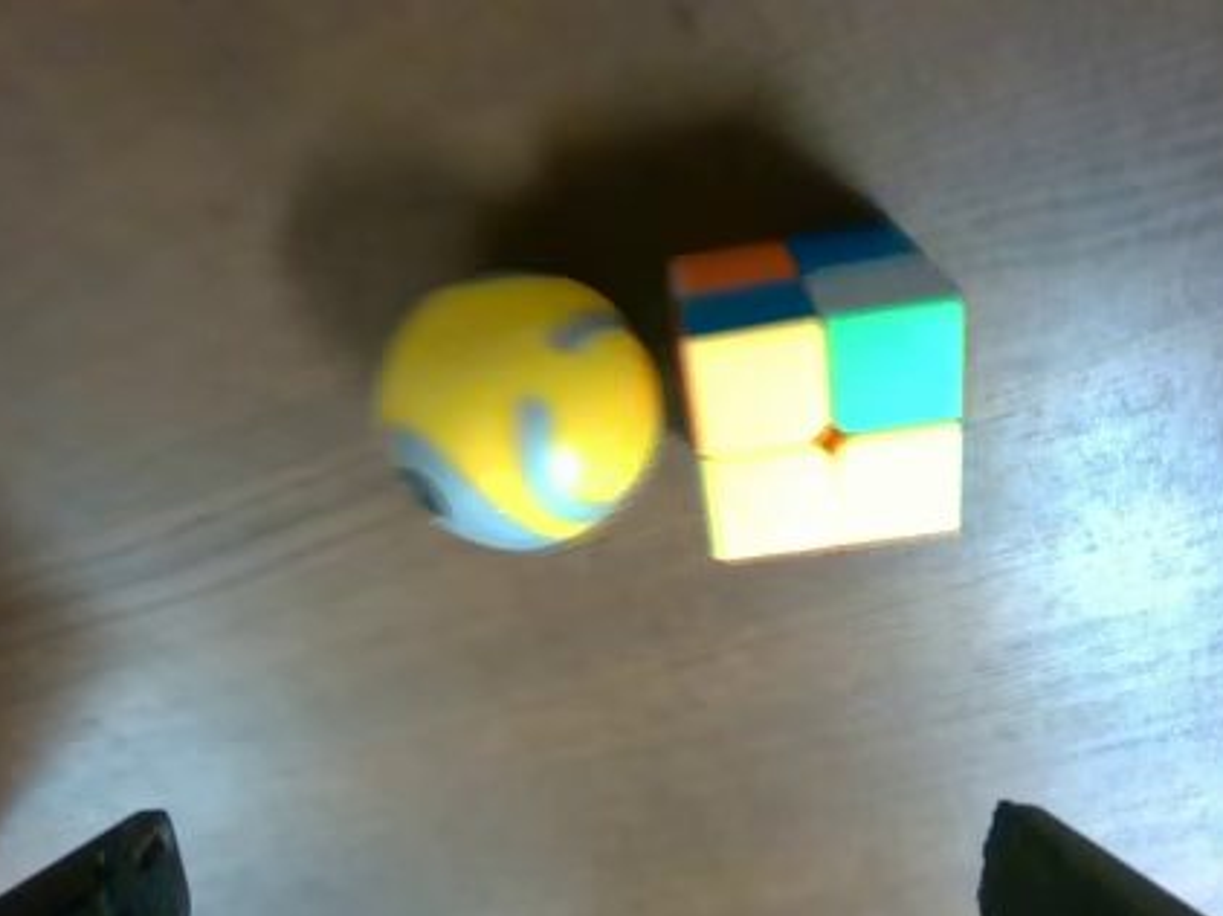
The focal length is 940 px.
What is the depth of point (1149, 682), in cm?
26.3
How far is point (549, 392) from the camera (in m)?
0.17
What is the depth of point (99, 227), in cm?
21.3
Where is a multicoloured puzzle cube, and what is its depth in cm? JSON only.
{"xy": [821, 349], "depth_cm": 16.5}
